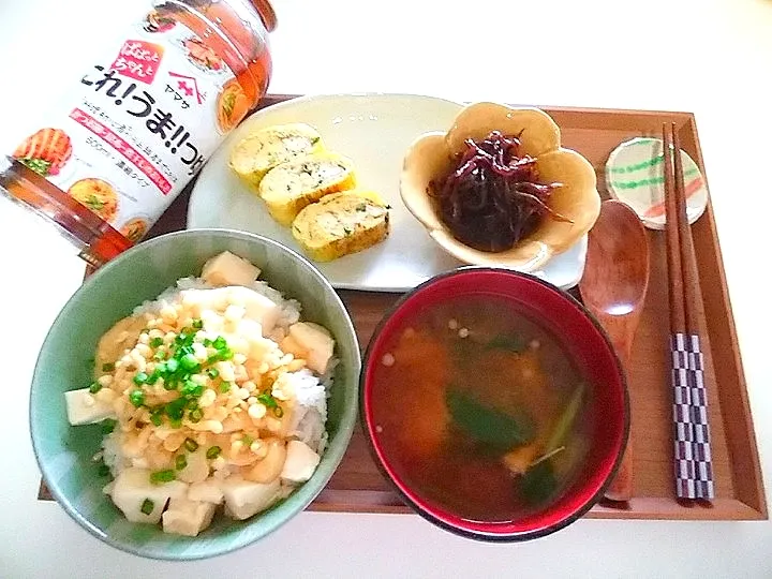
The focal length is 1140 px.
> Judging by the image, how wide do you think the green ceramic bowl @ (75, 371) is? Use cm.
14.6 centimetres.
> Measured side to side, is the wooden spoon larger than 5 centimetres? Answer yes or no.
No.
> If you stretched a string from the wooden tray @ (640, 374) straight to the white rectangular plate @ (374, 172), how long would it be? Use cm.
17.9 centimetres.
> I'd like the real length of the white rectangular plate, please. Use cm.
20.4 centimetres.
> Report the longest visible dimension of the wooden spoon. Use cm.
15.8 centimetres.
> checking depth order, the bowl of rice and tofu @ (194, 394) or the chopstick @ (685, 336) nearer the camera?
The bowl of rice and tofu.
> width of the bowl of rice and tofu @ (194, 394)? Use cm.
14.3 centimetres.
